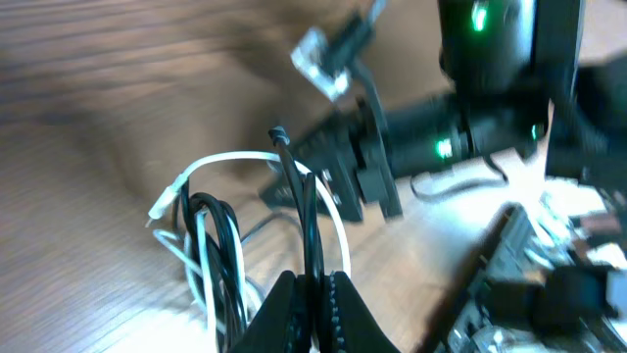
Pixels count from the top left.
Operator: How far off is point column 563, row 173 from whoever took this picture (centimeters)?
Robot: Maybe 18.2 cm.
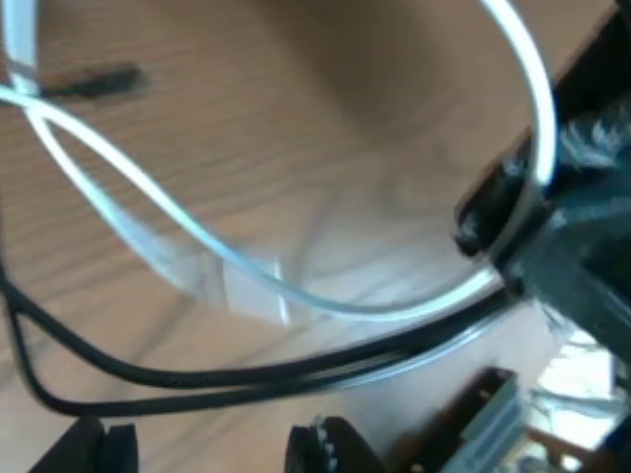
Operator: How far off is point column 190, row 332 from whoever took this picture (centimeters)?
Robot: Maybe 32.5 cm.
